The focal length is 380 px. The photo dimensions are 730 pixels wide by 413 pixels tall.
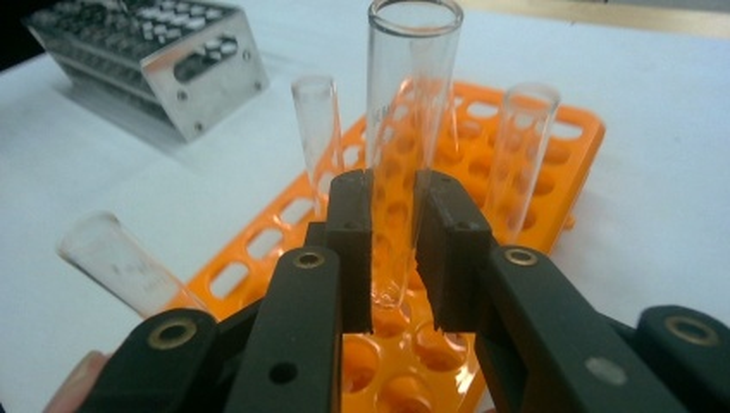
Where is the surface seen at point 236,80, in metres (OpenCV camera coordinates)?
(-0.115, -0.114, 0.337)

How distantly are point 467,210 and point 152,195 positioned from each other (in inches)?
10.71

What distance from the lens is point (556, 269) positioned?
0.070 m

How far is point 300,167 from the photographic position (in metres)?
0.280

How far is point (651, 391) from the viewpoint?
4.6cm

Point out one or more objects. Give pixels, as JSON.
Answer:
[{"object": "orange rack", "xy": [551, 162]}]

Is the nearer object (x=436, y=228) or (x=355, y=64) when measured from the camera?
(x=436, y=228)

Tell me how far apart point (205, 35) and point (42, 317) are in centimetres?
22.8

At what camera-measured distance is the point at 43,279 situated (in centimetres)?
24.3

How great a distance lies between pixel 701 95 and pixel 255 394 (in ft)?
1.153

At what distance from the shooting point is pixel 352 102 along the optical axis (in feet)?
1.076

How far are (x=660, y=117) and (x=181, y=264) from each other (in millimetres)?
336

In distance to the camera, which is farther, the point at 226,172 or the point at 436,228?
the point at 226,172

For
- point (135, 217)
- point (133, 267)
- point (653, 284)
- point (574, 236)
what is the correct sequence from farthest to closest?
1. point (135, 217)
2. point (574, 236)
3. point (653, 284)
4. point (133, 267)

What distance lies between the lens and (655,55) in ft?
1.006

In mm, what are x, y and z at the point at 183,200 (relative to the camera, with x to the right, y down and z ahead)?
(-133, -4, 274)

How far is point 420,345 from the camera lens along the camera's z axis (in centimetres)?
13.1

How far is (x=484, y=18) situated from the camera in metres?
0.399
